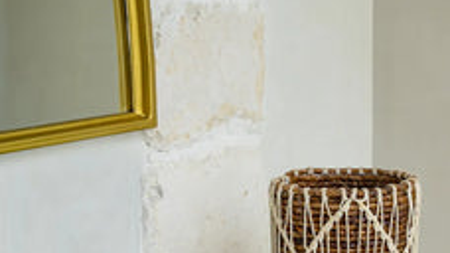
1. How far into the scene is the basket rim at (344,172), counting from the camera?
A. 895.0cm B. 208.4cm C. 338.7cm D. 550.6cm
B
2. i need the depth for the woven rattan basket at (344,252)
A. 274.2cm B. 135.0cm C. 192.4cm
C
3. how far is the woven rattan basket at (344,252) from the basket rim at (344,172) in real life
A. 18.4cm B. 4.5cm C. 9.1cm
A
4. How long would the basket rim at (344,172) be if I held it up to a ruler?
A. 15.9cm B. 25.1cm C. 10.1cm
A
